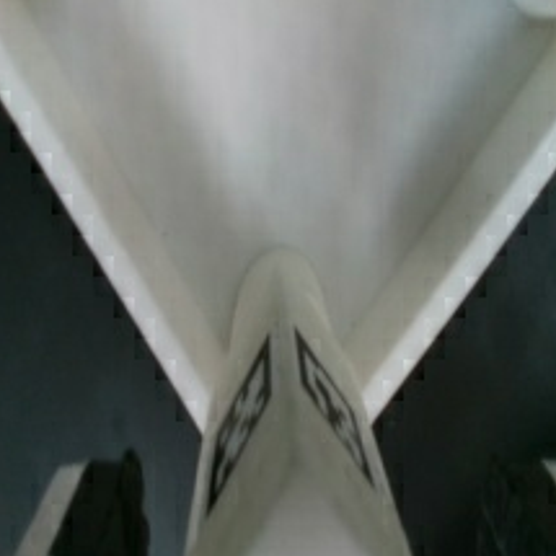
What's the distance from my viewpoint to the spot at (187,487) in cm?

15.9 cm or so.

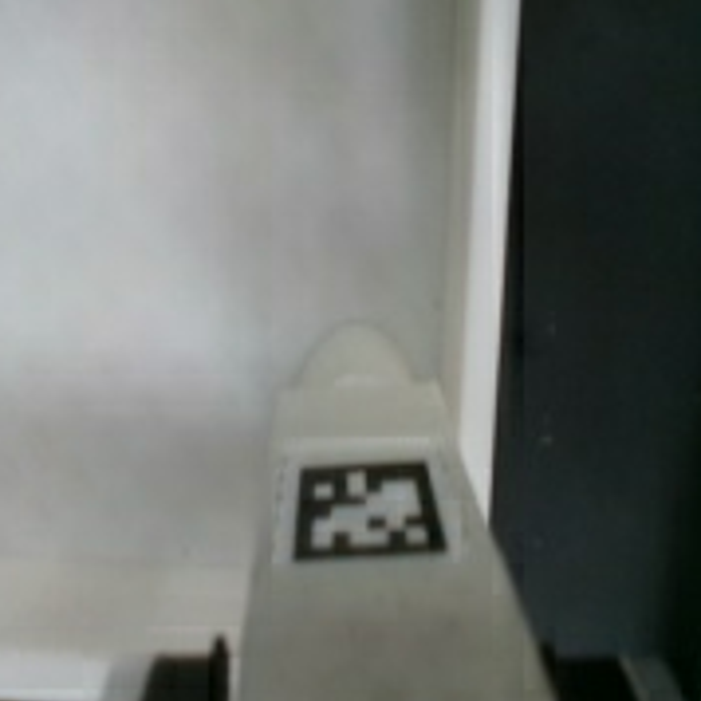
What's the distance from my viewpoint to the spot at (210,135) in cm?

13.8 cm or so.

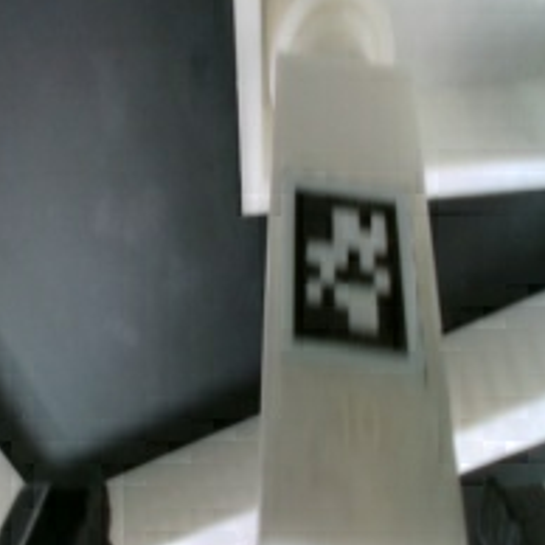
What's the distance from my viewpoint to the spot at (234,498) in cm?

21.3 cm or so.

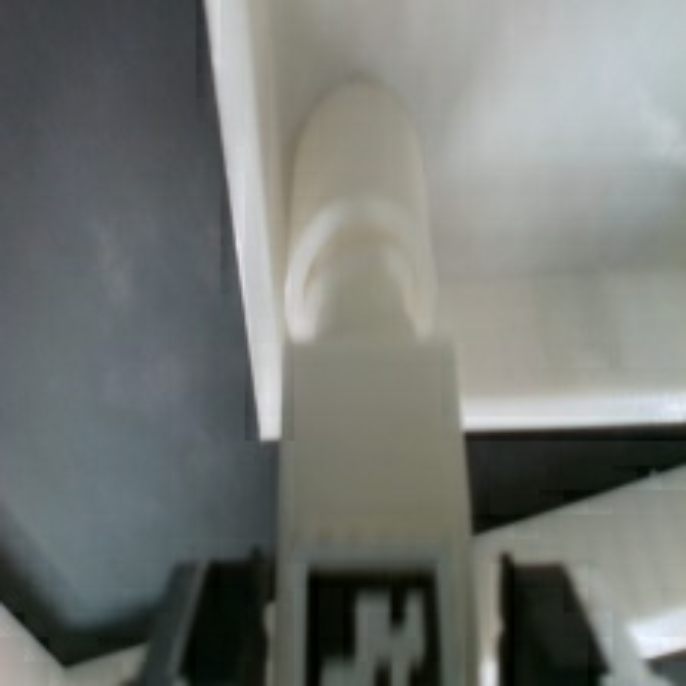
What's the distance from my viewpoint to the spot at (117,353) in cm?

15.3 cm or so.

